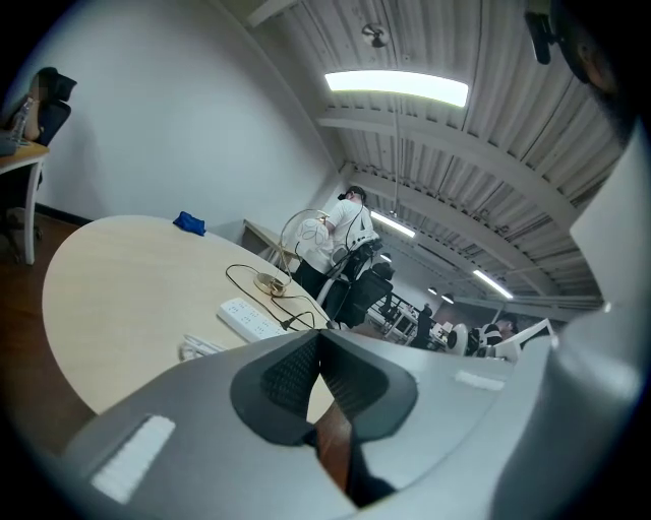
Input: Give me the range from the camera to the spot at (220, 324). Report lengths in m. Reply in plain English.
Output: That's 0.28 m.
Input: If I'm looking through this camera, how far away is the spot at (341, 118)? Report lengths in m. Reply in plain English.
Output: I'd estimate 1.61 m.
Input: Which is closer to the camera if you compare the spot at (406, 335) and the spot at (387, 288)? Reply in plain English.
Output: Going with the spot at (387, 288).
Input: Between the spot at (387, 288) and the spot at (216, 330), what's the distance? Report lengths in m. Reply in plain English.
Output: About 1.43 m.
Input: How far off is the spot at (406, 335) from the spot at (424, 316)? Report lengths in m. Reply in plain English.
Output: Around 1.12 m.
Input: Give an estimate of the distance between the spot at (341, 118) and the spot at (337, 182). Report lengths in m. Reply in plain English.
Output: The distance is about 1.16 m.
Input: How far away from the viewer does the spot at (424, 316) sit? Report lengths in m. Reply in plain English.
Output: I'd say 1.99 m.
